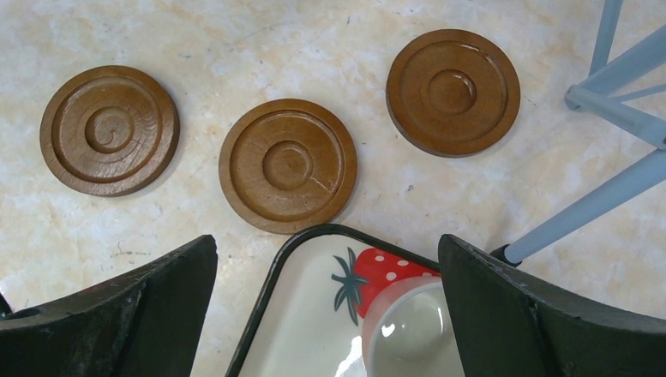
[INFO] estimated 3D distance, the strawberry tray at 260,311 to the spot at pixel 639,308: 0.293 m
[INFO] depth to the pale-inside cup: 0.278 m
